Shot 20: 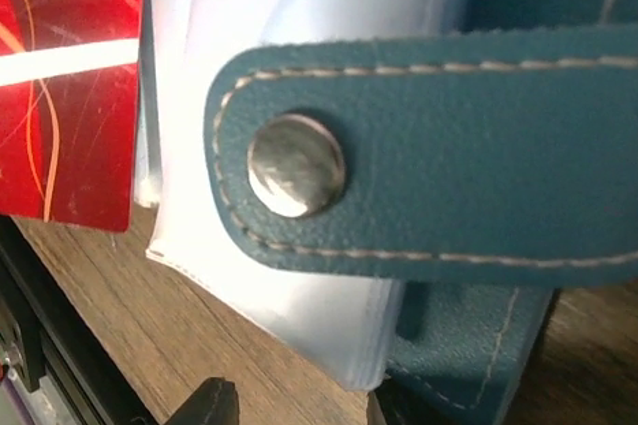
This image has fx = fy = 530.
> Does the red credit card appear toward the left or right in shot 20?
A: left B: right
A: left
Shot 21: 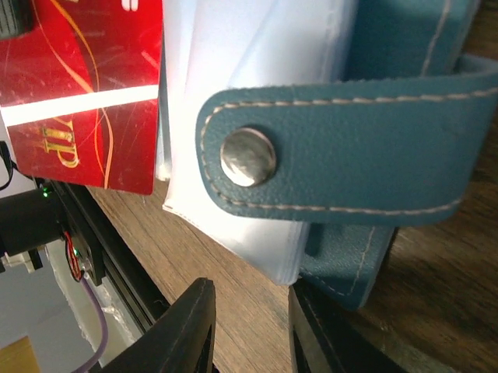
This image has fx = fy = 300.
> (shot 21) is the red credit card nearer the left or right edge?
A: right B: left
B: left
